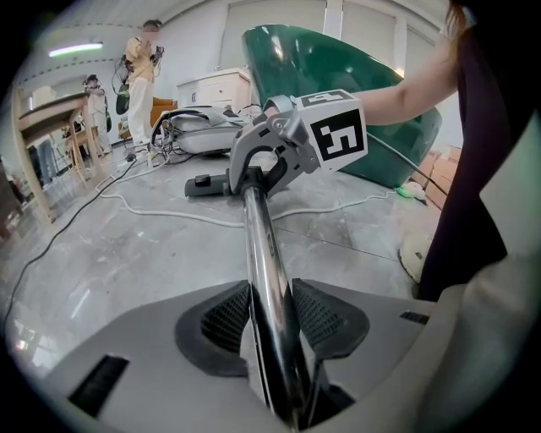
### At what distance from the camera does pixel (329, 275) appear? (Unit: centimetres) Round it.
~17 centimetres

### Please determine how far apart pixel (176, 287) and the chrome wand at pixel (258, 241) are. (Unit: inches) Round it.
~5 inches

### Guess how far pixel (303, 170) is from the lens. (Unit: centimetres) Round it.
~19 centimetres

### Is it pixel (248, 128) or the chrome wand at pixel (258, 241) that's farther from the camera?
Pixel (248, 128)

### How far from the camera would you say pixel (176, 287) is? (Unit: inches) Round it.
~5 inches

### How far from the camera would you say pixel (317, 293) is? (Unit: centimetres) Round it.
~7 centimetres

